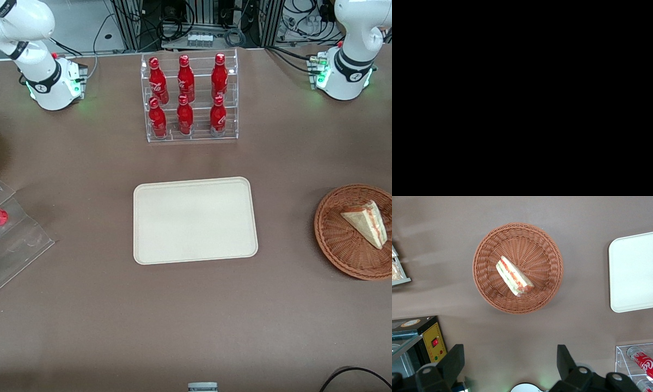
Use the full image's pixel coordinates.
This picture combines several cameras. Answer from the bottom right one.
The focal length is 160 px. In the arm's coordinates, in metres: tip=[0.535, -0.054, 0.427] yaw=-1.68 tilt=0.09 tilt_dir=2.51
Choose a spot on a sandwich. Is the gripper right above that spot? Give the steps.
Sandwich: at (514, 277)
Spot straight below the gripper: (523, 289)
Error right in the picture ~ -0.029 m
Error up in the picture ~ 0.031 m
Picture right, in the arm's axes = (cos(yaw), sin(yaw)) = (cos(-1.68), sin(-1.68)) = (-0.109, -0.994)
Picture up, in the arm's axes = (-sin(yaw), cos(yaw)) = (0.994, -0.109)
Move = error right * picture right + error up * picture up = -0.029 * (-0.109, -0.994) + 0.031 * (0.994, -0.109) = (0.034, 0.025) m
Target = tip + move = (0.535, -0.054) + (0.034, 0.025) = (0.569, -0.029) m
Length of the move = sqrt(0.034**2 + 0.025**2) = 0.042 m
Lined up (within 0.02 m)? 0.042 >= 0.02, so no
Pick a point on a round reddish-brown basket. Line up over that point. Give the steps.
Round reddish-brown basket: at (543, 248)
Spot straight below the gripper: (523, 289)
Error right in the picture ~ 0.065 m
Error up in the picture ~ 0.115 m
Picture right, in the arm's axes = (cos(yaw), sin(yaw)) = (cos(-1.68), sin(-1.68)) = (-0.109, -0.994)
Picture up, in the arm's axes = (-sin(yaw), cos(yaw)) = (0.994, -0.109)
Move = error right * picture right + error up * picture up = 0.065 * (-0.109, -0.994) + 0.115 * (0.994, -0.109) = (0.107, -0.077) m
Target = tip + move = (0.535, -0.054) + (0.107, -0.077) = (0.642, -0.131) m
Length of the move = sqrt(0.107**2 + (-0.077)**2) = 0.132 m
Lined up already (within 0.02 m)? 0.132 >= 0.02, so no
